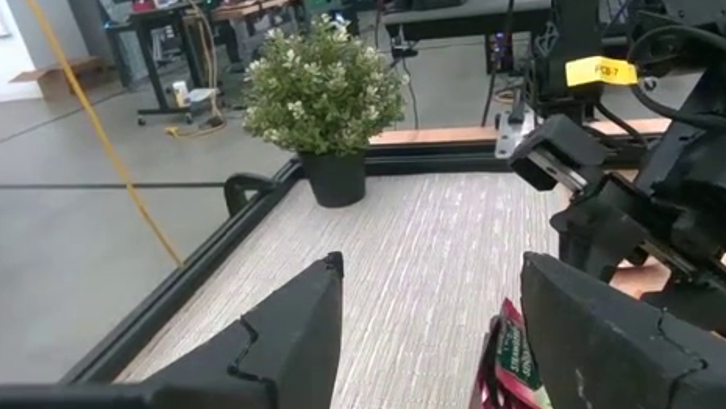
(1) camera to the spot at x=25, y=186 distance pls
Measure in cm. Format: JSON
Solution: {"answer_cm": 360.0}
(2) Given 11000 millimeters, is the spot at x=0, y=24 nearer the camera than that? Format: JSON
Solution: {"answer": true}
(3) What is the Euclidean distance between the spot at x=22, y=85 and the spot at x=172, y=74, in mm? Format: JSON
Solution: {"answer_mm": 2203}
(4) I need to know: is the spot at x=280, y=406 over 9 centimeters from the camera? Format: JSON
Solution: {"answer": false}
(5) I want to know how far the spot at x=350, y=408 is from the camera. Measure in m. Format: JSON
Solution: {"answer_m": 0.355}
